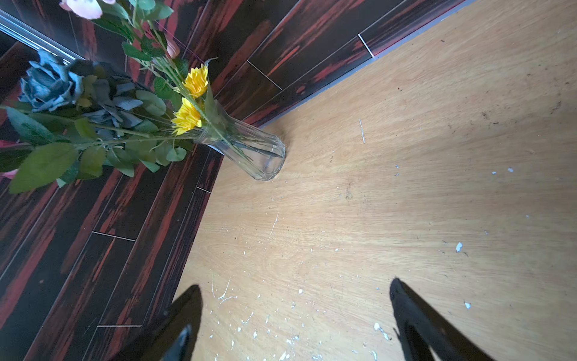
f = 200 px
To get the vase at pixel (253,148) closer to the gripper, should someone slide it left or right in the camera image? right
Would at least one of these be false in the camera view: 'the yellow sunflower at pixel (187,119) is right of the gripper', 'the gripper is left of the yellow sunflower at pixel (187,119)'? yes
